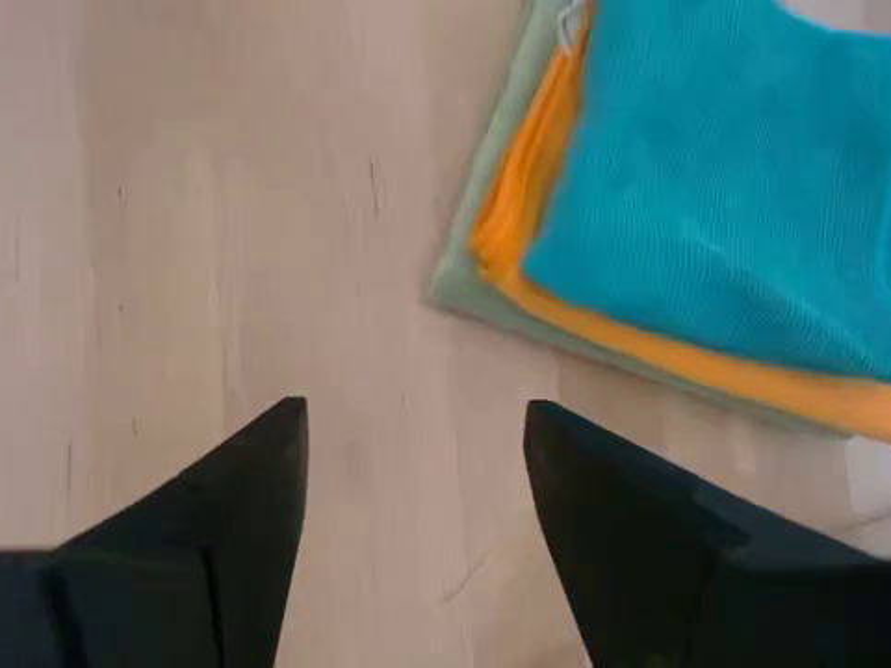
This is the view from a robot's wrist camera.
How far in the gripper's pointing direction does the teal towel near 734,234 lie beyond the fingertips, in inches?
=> Still 4.8 inches.
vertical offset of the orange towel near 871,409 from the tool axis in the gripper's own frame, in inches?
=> Shift 2.1 inches down.
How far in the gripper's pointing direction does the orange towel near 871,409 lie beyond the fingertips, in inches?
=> Still 4.4 inches.
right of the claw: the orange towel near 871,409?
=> yes
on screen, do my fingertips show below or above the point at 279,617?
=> In the image, the fingertips are above the point at 279,617.
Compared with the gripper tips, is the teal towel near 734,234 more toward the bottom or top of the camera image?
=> The teal towel near 734,234 is nearer the top of the camera image than the gripper tips.
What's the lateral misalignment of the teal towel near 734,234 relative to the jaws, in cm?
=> I'd say 12.1 centimetres to the right.
